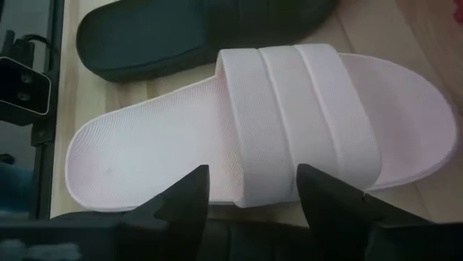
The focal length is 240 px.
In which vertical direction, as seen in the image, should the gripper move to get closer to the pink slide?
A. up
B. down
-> A. up
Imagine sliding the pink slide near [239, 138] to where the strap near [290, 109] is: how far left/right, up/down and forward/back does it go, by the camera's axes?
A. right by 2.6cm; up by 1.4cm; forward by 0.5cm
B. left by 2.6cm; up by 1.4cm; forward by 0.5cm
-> A. right by 2.6cm; up by 1.4cm; forward by 0.5cm
